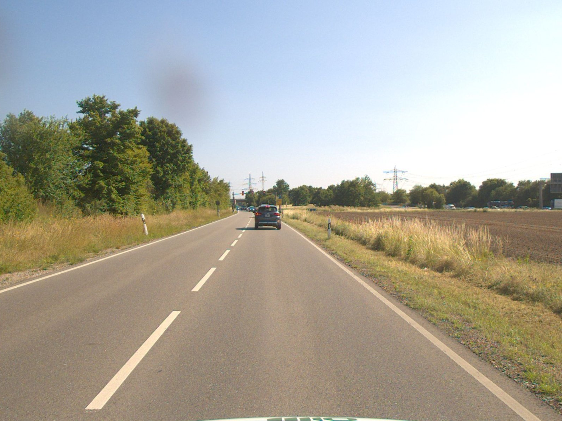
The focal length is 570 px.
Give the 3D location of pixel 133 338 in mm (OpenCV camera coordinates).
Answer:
(-1689, 1396, 6495)

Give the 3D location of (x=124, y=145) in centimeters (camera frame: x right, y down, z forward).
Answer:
(-907, -361, 3280)

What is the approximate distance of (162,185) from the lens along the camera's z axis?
5136cm

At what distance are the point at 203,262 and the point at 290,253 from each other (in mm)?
3969

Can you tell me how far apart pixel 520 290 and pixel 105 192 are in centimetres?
2582

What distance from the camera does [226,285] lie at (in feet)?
36.2

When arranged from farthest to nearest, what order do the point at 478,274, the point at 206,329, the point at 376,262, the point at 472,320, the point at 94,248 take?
the point at 94,248 > the point at 376,262 > the point at 478,274 > the point at 472,320 > the point at 206,329

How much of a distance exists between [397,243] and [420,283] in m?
9.03

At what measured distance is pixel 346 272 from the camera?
1356cm

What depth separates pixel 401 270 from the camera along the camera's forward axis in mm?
14052

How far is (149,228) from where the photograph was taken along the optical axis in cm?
2887

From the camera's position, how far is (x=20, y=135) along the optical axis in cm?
3048

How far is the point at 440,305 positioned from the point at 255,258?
8.47 meters

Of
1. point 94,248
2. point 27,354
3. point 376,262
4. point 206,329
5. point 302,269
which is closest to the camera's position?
point 27,354

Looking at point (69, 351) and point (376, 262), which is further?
point (376, 262)

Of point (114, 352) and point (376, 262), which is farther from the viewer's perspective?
point (376, 262)

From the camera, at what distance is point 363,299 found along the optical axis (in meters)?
9.37

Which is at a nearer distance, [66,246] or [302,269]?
[302,269]

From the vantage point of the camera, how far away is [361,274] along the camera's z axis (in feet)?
43.1

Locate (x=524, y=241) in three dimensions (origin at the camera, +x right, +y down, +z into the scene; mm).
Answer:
(14882, 1798, 34600)

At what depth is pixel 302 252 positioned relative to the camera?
19.1 m

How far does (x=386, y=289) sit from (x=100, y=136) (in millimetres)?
26115

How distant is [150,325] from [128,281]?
14.2 ft
